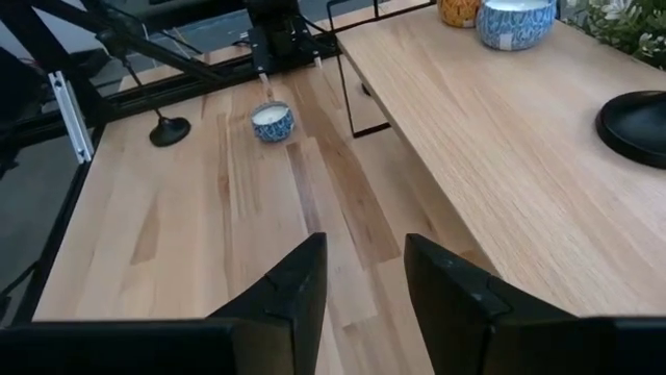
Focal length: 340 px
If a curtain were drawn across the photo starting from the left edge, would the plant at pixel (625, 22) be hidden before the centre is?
no

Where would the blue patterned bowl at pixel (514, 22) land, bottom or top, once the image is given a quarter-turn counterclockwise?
top

